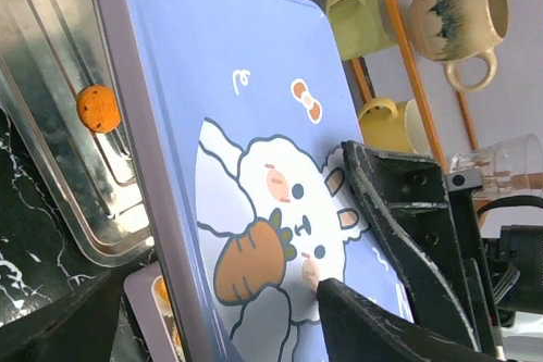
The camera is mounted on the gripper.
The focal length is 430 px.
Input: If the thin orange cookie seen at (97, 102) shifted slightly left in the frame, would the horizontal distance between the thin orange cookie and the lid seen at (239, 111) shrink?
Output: no
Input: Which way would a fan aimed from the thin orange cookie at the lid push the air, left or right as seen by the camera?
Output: right
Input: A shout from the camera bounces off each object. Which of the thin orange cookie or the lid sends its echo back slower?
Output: the thin orange cookie
